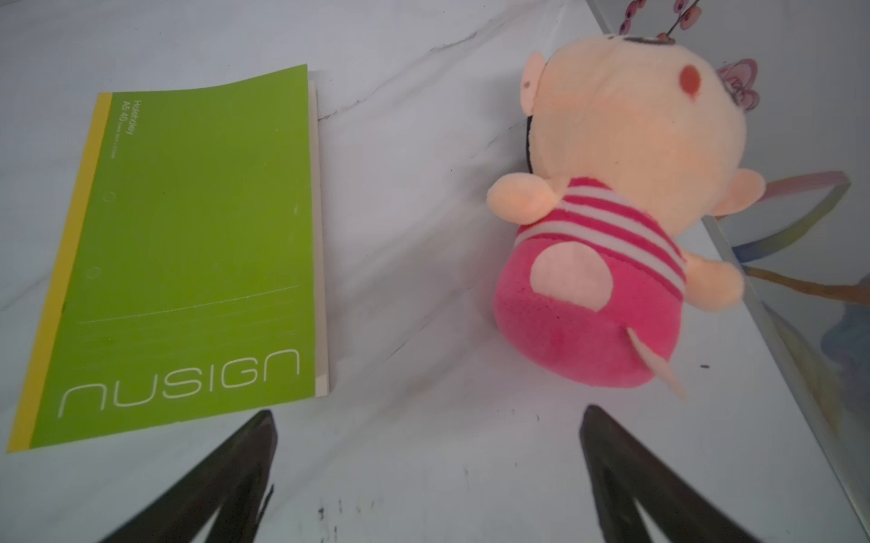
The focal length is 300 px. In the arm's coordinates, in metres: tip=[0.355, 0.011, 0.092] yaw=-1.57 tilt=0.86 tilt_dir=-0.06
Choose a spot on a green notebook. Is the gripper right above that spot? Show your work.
Green notebook: at (189, 263)
Spot straight below the gripper: (418, 421)
Error right in the image ~ -0.139 m
Error up in the image ~ 0.079 m
Image right, in the arm's axes = (cos(yaw), sin(yaw)) = (cos(-1.57), sin(-1.57)) = (0.001, -1.000)
Image up, in the arm's axes = (-sin(yaw), cos(yaw)) = (1.000, 0.001)
Move = error right * image right + error up * image up = -0.139 * (0.001, -1.000) + 0.079 * (1.000, 0.001) = (0.079, 0.139) m
Target = tip + move = (0.355, 0.011) + (0.079, 0.139) = (0.434, 0.150) m
Distance to move = sqrt(0.079**2 + 0.139**2) = 0.160 m
Lined up (within 0.02 m)? 0.160 >= 0.02, so no
